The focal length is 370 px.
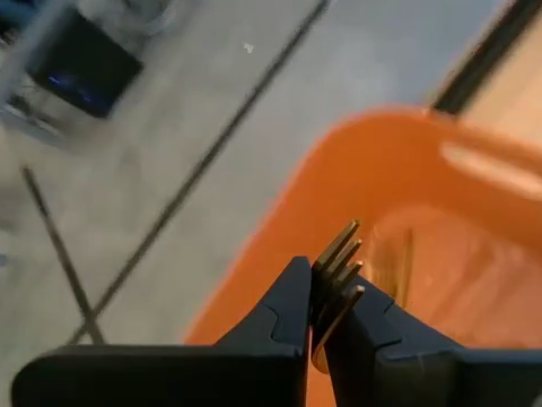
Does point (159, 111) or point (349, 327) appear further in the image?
point (159, 111)

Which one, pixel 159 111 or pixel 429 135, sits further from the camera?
pixel 159 111

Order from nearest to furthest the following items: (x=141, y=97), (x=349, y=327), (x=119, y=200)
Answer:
(x=349, y=327), (x=119, y=200), (x=141, y=97)

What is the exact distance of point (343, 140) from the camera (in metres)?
0.239

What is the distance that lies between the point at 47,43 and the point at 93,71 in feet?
0.877

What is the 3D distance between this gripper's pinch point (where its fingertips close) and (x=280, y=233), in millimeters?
147

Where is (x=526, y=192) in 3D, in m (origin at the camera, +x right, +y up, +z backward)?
(0.144, 0.006, -0.201)

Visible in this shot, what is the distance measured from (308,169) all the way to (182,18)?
8.251 ft

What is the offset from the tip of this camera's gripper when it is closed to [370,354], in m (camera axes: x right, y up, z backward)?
(0.004, -0.005, 0.049)

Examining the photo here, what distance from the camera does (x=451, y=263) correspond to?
0.927 ft

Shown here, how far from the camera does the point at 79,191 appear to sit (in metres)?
2.349

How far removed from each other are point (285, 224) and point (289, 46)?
1.663 meters

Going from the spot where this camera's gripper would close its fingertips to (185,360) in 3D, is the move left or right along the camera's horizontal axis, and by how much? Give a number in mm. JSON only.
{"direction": "left", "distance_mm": 20}

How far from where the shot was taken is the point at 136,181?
2.057 meters

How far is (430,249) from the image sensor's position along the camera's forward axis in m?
0.294

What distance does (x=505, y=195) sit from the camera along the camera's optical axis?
0.711ft

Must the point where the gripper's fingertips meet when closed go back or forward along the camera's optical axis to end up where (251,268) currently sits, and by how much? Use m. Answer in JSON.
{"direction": "forward", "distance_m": 0.140}

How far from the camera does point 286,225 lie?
0.256 metres

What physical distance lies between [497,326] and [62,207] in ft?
8.670

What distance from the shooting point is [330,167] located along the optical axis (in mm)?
252

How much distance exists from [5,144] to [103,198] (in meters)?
1.859

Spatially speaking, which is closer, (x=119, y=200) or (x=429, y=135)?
(x=429, y=135)

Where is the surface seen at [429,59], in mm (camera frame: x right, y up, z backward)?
(569, 516, -1298)

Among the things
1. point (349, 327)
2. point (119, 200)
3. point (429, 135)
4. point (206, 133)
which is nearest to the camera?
point (349, 327)

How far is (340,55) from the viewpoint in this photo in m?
1.542

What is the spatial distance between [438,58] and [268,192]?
0.799 m

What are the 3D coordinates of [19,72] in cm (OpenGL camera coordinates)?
(-143.9, 74.7, -210.6)
